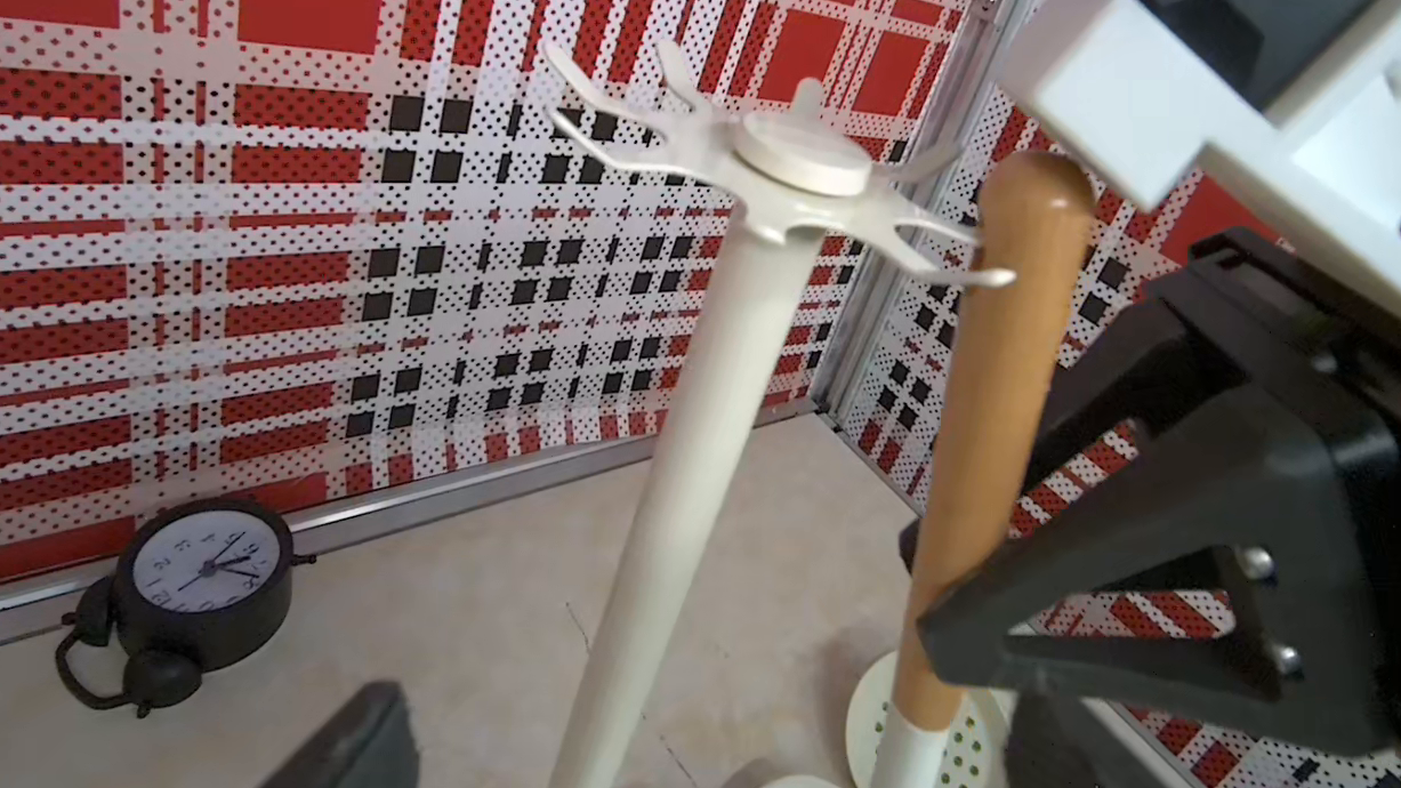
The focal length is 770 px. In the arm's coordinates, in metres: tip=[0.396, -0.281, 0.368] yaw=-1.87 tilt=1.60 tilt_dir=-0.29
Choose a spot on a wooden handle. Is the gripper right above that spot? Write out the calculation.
Wooden handle: at (1040, 207)
Spot straight below the gripper: below the image
Offset right in the image ≈ 0.043 m
Offset up in the image ≈ 0.058 m
Image right, in the arm's axes = (cos(yaw), sin(yaw)) = (cos(-1.87), sin(-1.87)) = (-0.295, -0.956)
Image up, in the arm's axes = (-sin(yaw), cos(yaw)) = (0.956, -0.295)
Move = offset right × image right + offset up × image up = 0.043 × (-0.295, -0.956) + 0.058 × (0.956, -0.295) = (0.043, -0.058) m
Goal = tip + move = (0.396, -0.281) + (0.043, -0.058) = (0.439, -0.339) m
Distance to move = √(0.043² + (-0.058)²) = 0.072 m
Lined up (within 0.02 m)? 0.072 ≥ 0.02, so no
